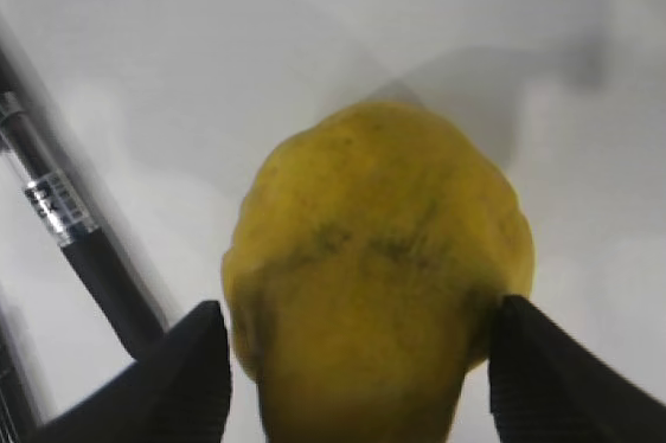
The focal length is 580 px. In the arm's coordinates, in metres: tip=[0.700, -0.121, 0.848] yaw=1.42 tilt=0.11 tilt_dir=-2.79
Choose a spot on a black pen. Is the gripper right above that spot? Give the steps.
Black pen: at (7, 123)
Spot straight below the gripper: (355, 314)
Gap right in the image ≈ -0.095 m
Gap up in the image ≈ 0.030 m
Image right, in the arm's axes = (cos(yaw), sin(yaw)) = (cos(1.42), sin(1.42)) = (0.150, 0.989)
Image up, in the arm's axes = (-sin(yaw), cos(yaw)) = (-0.989, 0.150)
Move = gap right × image right + gap up × image up = -0.095 × (0.150, 0.989) + 0.030 × (-0.989, 0.150) = (-0.044, -0.089) m
Goal = tip + move = (0.700, -0.121) + (-0.044, -0.089) = (0.656, -0.210) m
Distance to move = √((-0.044)² + (-0.089)²) = 0.099 m
Lined up (within 0.02 m)? 0.099 ≥ 0.02, so no
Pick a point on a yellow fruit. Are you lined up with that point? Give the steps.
Yellow fruit: at (380, 238)
Spot straight below the gripper: (355, 314)
Gap right in the image ≈ 0.005 m
Gap up in the image ≈ 0.022 m
Image right, in the arm's axes = (cos(yaw), sin(yaw)) = (cos(1.42), sin(1.42)) = (0.150, 0.989)
Image up, in the arm's axes = (-sin(yaw), cos(yaw)) = (-0.989, 0.150)
Move = gap right × image right + gap up × image up = 0.005 × (0.150, 0.989) + 0.022 × (-0.989, 0.150) = (-0.021, 0.008) m
Goal = tip + move = (0.700, -0.121) + (-0.021, 0.008) = (0.679, -0.113) m
Distance to move = √((-0.021)² + 0.008²) = 0.022 m
Lined up (within 0.02 m)? 0.022 ≥ 0.02, so no
